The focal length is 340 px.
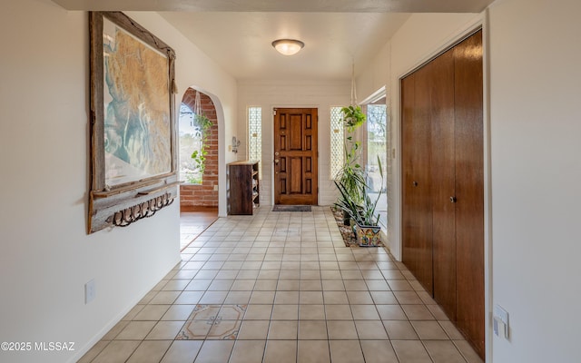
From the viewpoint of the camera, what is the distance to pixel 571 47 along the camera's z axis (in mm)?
1265

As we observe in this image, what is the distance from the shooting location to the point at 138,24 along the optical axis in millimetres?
2674

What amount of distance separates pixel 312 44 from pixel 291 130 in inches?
113

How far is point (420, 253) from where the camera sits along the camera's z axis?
3.06 m

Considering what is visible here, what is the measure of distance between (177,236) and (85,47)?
210cm

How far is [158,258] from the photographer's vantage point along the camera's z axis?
10.3ft

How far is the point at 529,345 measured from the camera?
153 cm

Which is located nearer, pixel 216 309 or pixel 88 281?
pixel 88 281

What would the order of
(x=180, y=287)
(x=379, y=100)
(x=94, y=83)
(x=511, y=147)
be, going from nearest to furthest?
(x=511, y=147), (x=94, y=83), (x=180, y=287), (x=379, y=100)

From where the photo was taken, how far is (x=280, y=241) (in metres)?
4.48

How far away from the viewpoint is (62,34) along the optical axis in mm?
1855

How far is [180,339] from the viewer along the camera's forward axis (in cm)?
221

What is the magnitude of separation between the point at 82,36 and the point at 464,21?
2327 millimetres

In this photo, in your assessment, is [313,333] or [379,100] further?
[379,100]

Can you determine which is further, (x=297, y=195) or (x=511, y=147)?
(x=297, y=195)

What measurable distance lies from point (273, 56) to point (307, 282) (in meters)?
3.26

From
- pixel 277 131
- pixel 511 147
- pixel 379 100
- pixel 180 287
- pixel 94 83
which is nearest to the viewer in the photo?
pixel 511 147

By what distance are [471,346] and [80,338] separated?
7.82 ft

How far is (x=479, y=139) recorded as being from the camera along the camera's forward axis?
1.99 metres

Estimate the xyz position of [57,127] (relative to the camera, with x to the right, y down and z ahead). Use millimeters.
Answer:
(-1255, -291, 1825)

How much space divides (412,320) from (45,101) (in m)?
2.64

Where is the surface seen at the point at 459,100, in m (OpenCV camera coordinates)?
(1.12, -0.54, 2.24)

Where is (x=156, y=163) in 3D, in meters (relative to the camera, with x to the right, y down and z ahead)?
(-1.19, -0.16, 3.00)
